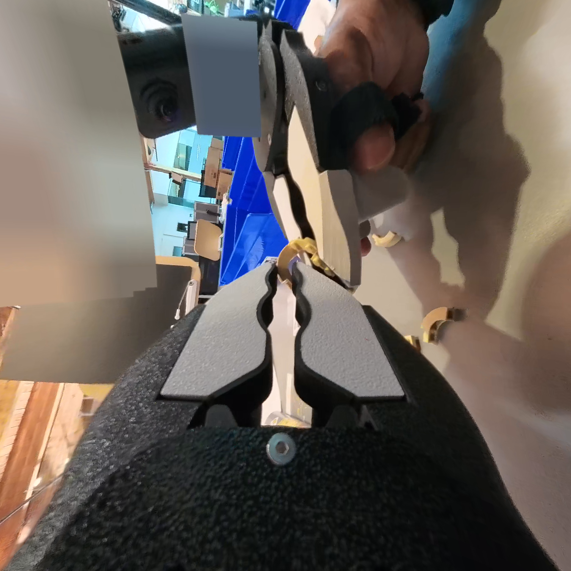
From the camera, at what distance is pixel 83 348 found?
55.4 cm

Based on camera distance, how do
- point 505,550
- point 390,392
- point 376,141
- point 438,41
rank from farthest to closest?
point 438,41
point 376,141
point 390,392
point 505,550

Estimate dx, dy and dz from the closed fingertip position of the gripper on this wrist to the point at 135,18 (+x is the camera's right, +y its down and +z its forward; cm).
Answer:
(-226.9, -402.7, 348.1)

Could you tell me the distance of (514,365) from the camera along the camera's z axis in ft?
0.382

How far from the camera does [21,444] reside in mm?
3826

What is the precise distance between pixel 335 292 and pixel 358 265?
0.025m

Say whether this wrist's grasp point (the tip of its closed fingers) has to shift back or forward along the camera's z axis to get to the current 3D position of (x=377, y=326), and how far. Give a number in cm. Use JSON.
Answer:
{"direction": "back", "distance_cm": 5.8}

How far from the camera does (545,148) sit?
0.115 metres

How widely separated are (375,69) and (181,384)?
0.600ft

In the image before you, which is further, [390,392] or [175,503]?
[390,392]

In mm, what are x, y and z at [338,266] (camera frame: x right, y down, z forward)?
(26, -9, 118)

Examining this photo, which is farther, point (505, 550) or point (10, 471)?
point (10, 471)

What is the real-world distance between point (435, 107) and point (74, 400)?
268.05 inches

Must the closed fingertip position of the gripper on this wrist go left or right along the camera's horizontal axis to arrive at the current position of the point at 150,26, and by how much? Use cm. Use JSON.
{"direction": "left", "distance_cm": 196.7}

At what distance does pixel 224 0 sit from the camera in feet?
11.908

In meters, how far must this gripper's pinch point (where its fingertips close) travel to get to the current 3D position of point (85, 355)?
0.636

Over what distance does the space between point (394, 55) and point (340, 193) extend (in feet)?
0.334

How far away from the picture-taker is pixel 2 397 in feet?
10.429

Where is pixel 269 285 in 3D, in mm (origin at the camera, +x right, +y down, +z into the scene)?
(-7, 0, 107)

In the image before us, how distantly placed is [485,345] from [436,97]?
17.7cm

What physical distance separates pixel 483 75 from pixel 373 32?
76mm

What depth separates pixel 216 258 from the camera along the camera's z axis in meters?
2.075

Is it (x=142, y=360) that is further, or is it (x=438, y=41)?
(x=438, y=41)

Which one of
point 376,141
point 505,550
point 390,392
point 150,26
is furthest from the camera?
point 150,26

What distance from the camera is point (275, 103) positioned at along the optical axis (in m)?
0.130

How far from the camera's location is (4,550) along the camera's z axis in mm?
3351

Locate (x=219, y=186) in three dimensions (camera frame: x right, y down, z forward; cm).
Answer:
(-71.1, -107.6, 259.9)
